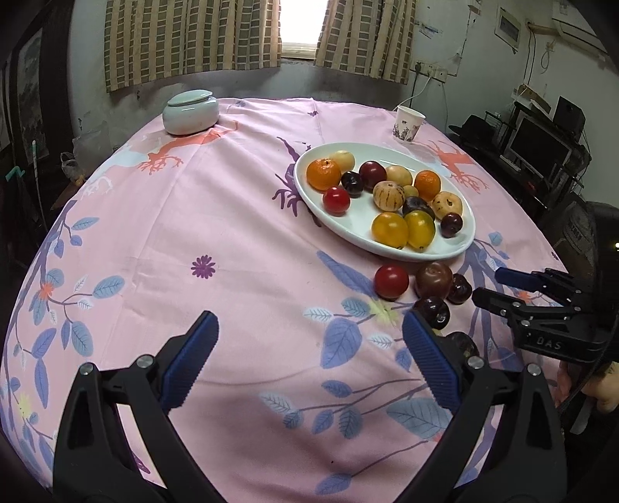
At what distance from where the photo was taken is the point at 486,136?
94.7 centimetres

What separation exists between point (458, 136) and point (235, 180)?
139.9 centimetres

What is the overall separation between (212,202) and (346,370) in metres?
0.241

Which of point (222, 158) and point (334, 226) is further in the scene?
point (222, 158)

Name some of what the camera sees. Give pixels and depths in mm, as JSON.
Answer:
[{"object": "pale lidded ceramic jar", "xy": [190, 112], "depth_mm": 402}, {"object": "printed paper cup", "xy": [408, 123], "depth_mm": 461}]

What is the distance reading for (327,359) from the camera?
0.166m

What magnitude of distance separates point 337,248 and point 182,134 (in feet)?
1.447

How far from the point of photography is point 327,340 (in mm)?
177

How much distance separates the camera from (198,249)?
0.741 ft

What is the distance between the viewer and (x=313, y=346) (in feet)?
0.566

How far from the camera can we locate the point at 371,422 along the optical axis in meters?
0.132

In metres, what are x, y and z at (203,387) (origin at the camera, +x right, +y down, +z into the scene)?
(-0.077, 0.103, 0.138)

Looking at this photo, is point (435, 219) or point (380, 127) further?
point (380, 127)

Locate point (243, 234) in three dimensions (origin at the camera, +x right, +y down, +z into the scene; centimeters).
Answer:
(-7.0, -1.1, 24.6)

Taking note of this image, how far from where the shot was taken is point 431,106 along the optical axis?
1.075 m

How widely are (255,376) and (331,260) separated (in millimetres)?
127

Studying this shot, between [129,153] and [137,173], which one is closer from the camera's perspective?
[137,173]

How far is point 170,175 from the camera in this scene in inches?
12.26
